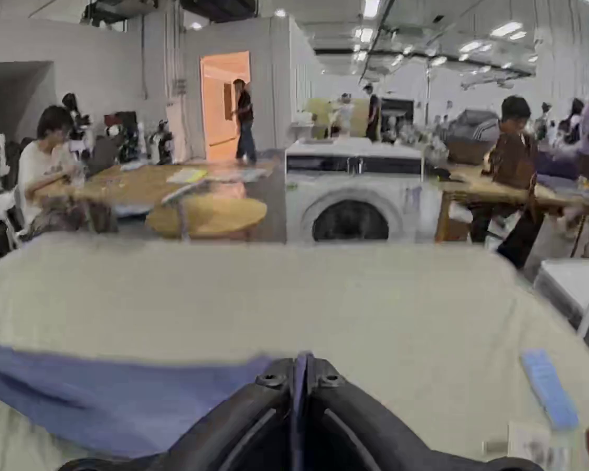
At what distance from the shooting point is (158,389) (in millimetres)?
445

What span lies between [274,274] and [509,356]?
0.630 meters

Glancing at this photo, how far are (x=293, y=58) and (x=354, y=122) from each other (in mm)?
2045

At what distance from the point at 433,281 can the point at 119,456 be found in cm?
81.5

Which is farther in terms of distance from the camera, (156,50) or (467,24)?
(467,24)

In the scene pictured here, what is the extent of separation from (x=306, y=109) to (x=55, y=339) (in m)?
6.921

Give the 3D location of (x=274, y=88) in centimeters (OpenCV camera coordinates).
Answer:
(-41.6, -295.6, 553.9)

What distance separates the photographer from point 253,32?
16.629 ft

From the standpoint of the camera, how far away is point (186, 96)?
5.652m

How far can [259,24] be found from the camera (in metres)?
5.004

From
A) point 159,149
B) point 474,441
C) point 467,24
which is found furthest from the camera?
point 467,24

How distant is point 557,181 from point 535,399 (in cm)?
138.8

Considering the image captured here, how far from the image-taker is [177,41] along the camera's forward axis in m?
5.042

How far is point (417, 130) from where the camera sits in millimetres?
1353

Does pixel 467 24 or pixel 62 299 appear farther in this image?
pixel 467 24

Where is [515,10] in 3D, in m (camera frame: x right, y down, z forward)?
(5.071, -5.163, 4.247)

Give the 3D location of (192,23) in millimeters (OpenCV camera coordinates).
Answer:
(-2160, -4475, 5027)

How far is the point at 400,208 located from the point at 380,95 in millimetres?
7009

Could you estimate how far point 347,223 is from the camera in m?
1.318

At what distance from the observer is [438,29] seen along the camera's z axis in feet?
20.254

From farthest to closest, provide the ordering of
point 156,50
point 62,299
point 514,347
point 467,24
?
1. point 467,24
2. point 156,50
3. point 62,299
4. point 514,347

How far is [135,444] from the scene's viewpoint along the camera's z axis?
0.339 meters
